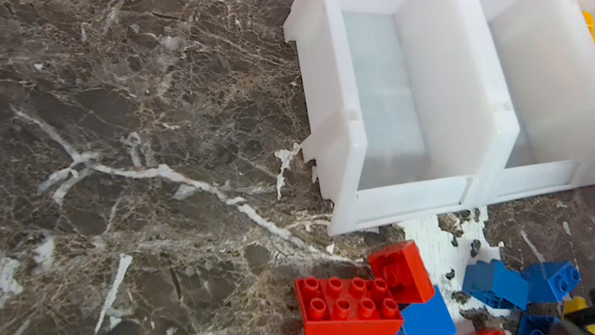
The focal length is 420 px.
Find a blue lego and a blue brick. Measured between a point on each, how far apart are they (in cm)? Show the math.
Blue lego: at (551, 279), depth ≈ 30.9 cm
Blue brick: at (493, 284), depth ≈ 29.4 cm
Difference in the image plane ≈ 4.9 cm
Depth difference = 30.9 − 29.4 = 1.5 cm
Total distance = √(difference in the image plane² + depth difference²) = √(4.9² + 1.5²) = 5.1 cm
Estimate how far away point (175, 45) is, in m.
0.289
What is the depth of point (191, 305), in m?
0.240
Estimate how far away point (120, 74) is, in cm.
26.8
